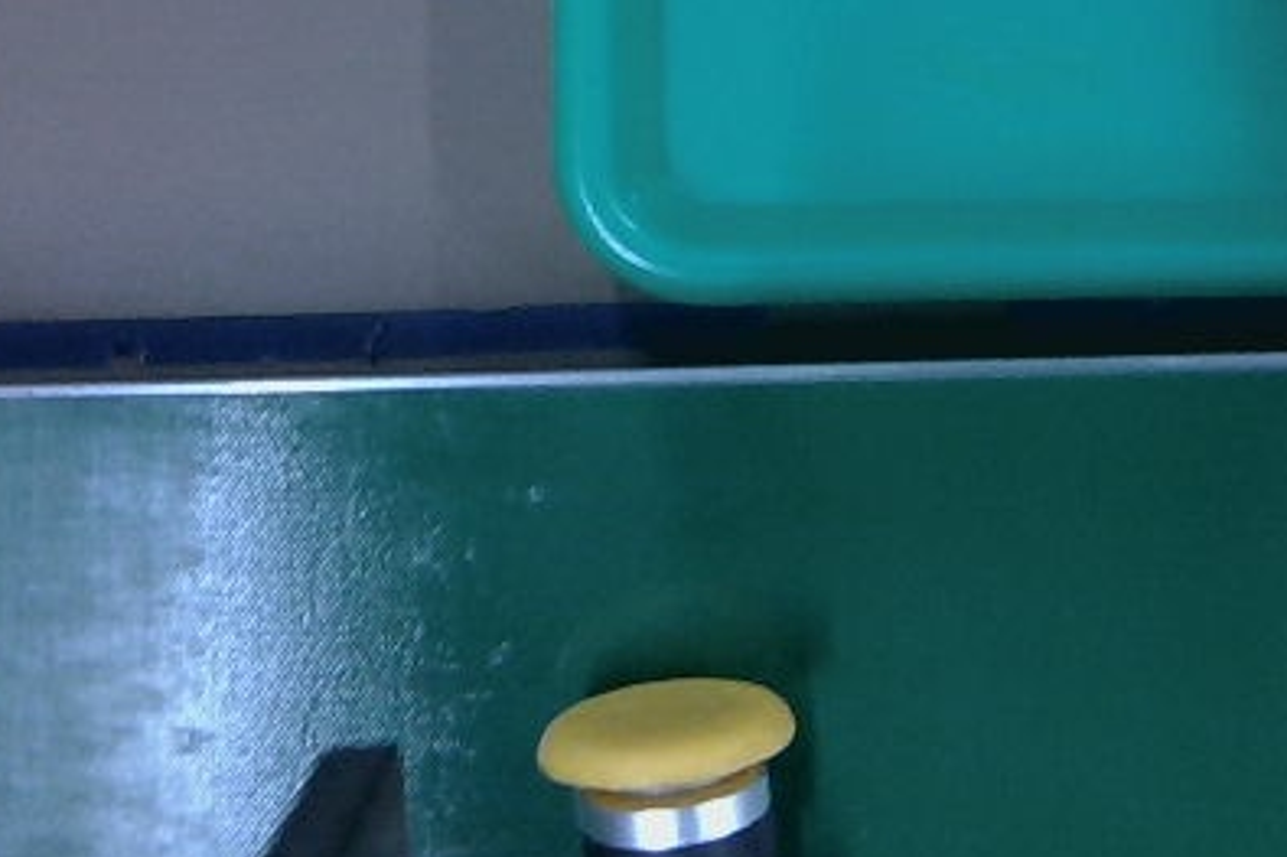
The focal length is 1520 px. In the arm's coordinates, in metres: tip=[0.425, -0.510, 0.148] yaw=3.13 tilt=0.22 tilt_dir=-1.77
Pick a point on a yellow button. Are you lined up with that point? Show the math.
Yellow button: at (659, 738)
Spot straight below the gripper: (798, 637)
Offset right in the image ≈ -0.022 m
Offset up in the image ≈ -0.011 m
Image right, in the arm's axes = (cos(yaw), sin(yaw)) = (cos(3.13), sin(3.13)) = (-1.000, 0.012)
Image up, in the arm's axes = (-sin(yaw), cos(yaw)) = (-0.012, -1.000)
Move = offset right × image right + offset up × image up = -0.022 × (-1.000, 0.012) + (-0.011) × (-0.012, -1.000) = (0.022, 0.011) m
Target = tip + move = (0.425, -0.510) + (0.022, 0.011) = (0.447, -0.499) m
Distance to move = √(0.022² + 0.011²) = 0.025 m
Lined up (within 0.02 m)? 0.025 ≥ 0.02, so no
